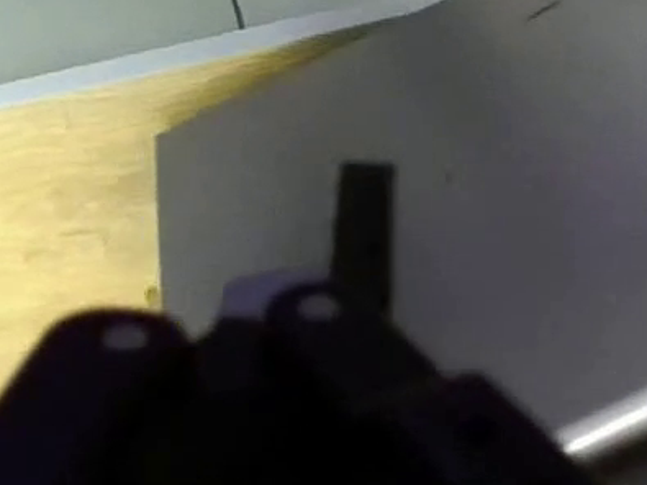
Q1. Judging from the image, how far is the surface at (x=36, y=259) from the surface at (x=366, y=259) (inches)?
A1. 15.1 in

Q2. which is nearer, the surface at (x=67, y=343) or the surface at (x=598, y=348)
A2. The surface at (x=67, y=343)

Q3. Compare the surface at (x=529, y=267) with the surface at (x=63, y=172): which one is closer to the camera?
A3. The surface at (x=529, y=267)

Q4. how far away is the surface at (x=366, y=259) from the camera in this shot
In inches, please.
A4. 5.6 in

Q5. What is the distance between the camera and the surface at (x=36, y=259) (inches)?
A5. 20.0 in

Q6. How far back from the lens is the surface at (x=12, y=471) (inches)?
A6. 4.2 in

